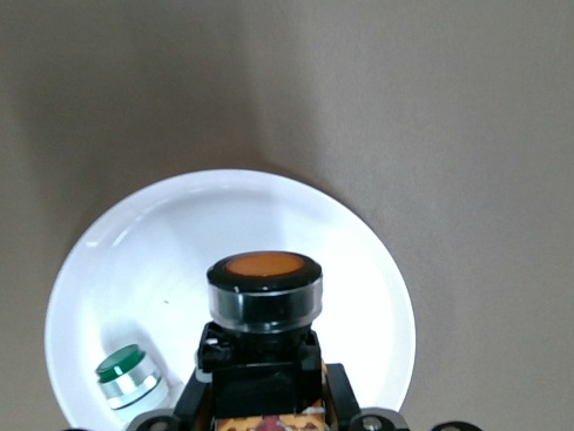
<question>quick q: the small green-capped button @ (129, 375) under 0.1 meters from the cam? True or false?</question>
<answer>False</answer>
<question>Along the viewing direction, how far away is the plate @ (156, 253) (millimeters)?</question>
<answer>Around 232 millimeters</answer>
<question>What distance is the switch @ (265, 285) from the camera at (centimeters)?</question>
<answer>Around 12.4 centimeters</answer>
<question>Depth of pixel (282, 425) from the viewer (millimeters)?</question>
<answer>Around 132 millimeters</answer>
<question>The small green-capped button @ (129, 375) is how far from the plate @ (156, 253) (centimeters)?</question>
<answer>Around 6.0 centimeters</answer>
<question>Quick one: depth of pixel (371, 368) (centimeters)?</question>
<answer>Around 24.6 centimeters</answer>
